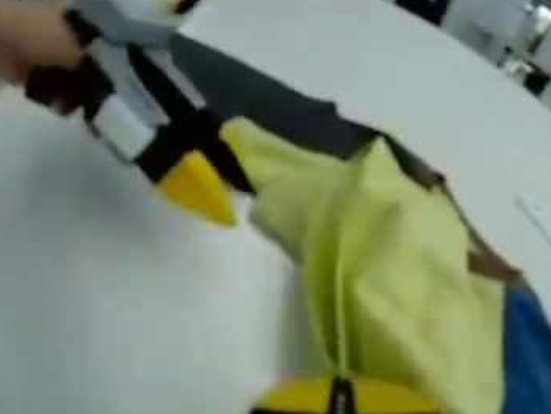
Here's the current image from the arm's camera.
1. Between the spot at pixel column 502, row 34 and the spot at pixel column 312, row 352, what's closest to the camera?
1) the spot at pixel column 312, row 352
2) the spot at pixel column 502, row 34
1
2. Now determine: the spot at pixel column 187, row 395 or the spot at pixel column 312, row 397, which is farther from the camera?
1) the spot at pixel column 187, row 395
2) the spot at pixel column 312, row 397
1
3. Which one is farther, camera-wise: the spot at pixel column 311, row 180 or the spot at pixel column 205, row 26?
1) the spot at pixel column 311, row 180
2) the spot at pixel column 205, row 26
2
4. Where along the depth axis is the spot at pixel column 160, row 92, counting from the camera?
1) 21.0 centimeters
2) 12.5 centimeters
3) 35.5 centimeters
1
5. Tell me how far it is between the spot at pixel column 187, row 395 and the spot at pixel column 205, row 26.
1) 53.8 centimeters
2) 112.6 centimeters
1
